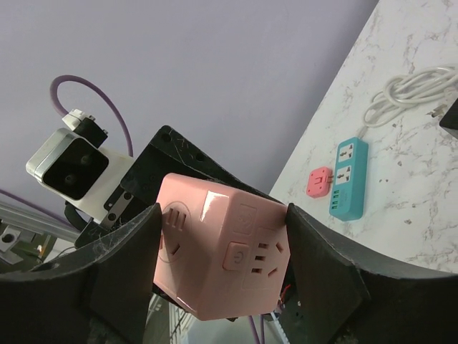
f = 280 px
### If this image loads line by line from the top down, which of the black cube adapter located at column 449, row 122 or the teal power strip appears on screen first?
the black cube adapter

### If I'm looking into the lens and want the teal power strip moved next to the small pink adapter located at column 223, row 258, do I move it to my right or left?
right

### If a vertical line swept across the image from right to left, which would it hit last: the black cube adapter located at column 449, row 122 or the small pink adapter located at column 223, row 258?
the small pink adapter

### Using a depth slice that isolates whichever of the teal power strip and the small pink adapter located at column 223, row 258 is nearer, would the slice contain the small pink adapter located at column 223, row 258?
yes

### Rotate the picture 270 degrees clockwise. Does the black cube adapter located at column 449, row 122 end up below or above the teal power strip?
above

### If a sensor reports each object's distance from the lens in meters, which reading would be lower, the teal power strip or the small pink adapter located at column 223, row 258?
the small pink adapter

